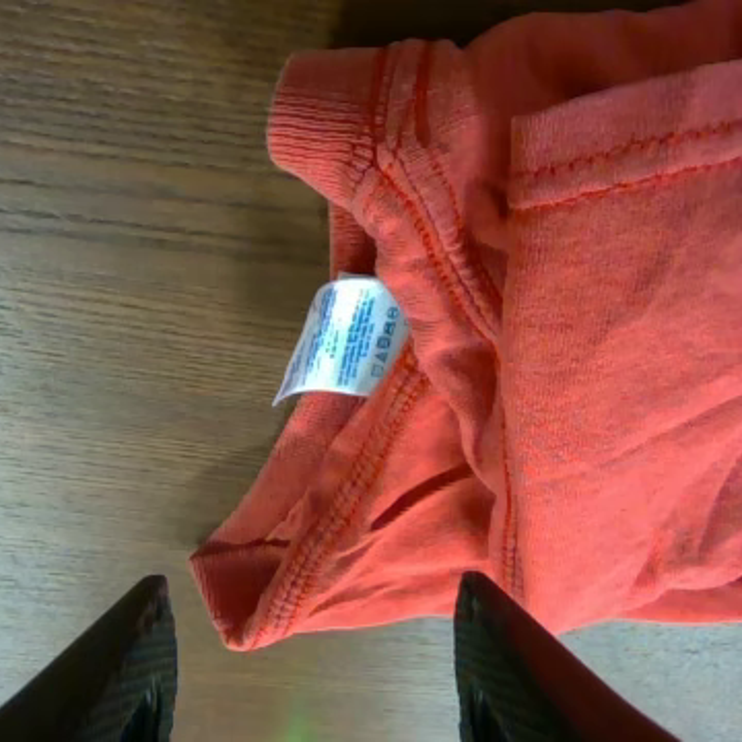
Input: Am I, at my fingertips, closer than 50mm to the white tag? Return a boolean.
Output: false
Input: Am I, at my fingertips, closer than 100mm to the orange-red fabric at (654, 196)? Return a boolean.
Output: true
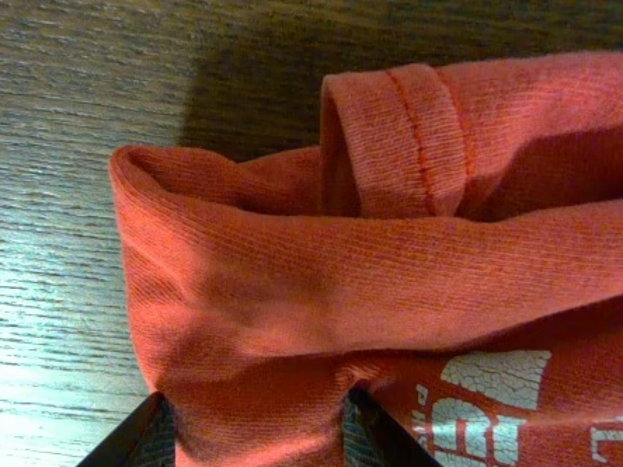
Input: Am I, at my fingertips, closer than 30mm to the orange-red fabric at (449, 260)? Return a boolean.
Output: false
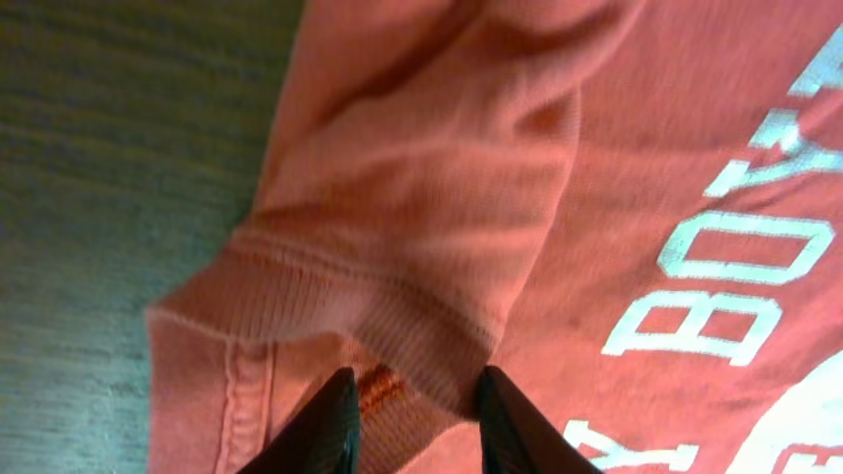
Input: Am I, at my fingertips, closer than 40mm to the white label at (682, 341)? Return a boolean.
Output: false
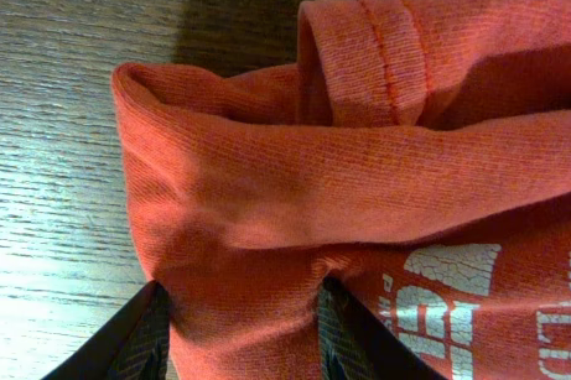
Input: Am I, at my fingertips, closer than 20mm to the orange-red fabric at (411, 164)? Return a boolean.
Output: false
